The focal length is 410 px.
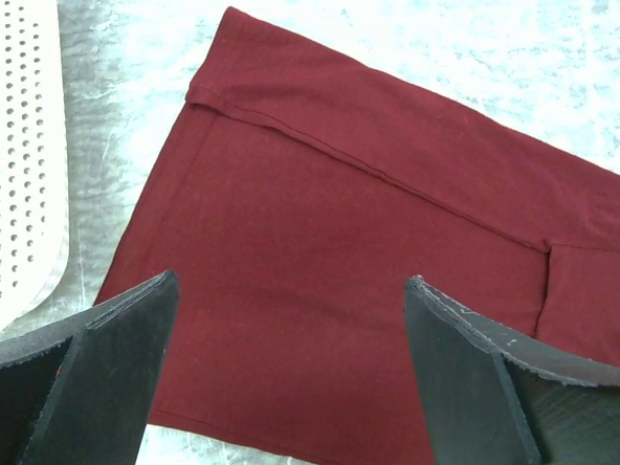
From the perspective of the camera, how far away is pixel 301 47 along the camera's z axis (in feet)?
1.30

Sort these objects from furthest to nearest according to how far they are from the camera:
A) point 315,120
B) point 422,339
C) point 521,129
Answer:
point 521,129, point 315,120, point 422,339

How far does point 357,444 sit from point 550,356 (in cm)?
27.4

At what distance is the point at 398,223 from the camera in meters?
0.37

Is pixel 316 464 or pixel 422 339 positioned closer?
pixel 422 339

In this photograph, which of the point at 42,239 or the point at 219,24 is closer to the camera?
the point at 42,239

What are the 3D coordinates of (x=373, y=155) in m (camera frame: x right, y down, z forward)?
(0.059, -0.072, 0.384)

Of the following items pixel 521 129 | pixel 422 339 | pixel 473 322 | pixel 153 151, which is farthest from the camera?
pixel 521 129

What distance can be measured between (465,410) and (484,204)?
0.34 m

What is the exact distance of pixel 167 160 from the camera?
0.35 m

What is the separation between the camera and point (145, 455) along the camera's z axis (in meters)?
0.29

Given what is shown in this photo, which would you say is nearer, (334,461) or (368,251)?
(334,461)

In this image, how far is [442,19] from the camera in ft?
1.49

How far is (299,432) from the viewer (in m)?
0.31

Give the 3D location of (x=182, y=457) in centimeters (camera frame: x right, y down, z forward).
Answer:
(-9.2, 16.2, 29.0)

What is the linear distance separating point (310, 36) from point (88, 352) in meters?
0.40

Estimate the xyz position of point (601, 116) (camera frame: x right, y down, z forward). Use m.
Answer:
(0.329, -0.130, 0.462)

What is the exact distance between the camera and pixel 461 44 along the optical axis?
1.479ft

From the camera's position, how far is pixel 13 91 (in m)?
0.33

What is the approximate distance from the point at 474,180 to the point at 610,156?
0.586ft

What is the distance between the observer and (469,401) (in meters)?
0.09

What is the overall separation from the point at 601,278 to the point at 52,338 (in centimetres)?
45.9

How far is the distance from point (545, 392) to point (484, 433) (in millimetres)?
27
